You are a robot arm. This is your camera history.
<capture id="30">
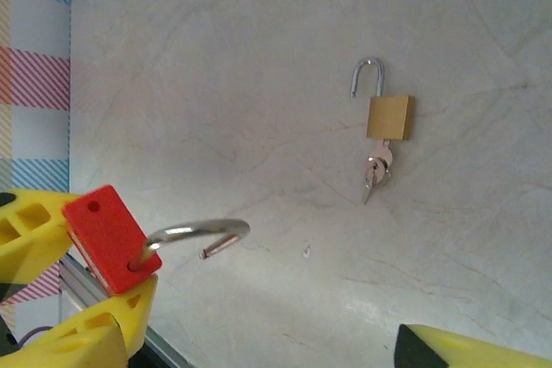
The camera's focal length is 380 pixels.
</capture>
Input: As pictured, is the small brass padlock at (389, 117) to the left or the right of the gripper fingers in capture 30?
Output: right
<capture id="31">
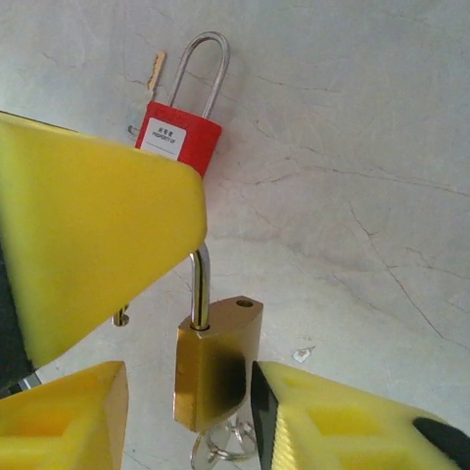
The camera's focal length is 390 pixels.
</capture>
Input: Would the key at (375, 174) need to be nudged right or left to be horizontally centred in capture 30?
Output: left
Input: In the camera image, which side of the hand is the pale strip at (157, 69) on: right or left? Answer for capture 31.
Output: left
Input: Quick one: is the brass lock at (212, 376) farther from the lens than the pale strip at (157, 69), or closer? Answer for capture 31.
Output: closer
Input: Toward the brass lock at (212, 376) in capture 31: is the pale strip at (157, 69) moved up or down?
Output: down
